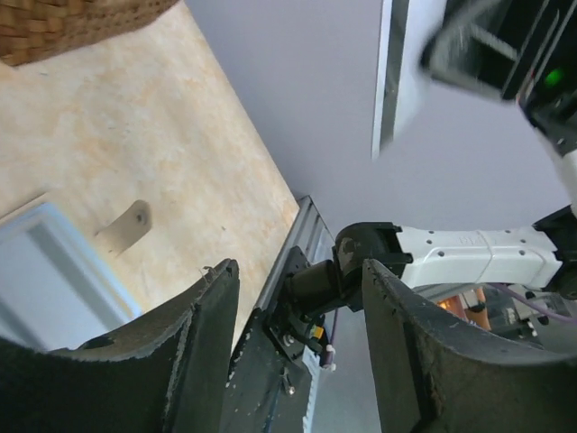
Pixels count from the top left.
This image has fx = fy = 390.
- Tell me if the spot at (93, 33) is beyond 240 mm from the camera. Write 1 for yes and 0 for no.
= 1
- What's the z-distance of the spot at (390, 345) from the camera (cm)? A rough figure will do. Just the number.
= 10
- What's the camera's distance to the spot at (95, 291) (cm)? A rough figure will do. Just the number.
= 24
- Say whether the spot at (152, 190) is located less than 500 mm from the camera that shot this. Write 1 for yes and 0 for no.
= 1
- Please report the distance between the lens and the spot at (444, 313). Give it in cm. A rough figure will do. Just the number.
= 9
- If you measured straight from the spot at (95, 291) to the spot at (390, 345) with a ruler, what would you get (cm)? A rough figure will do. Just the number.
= 21
